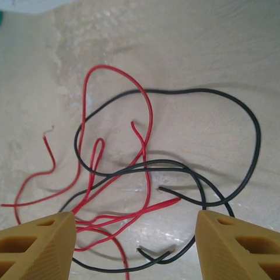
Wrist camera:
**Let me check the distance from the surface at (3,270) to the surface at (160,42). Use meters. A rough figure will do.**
0.20

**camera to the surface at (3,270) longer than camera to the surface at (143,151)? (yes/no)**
No.

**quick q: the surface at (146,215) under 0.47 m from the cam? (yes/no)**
Yes.

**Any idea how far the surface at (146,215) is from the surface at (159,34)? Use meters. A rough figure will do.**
0.17

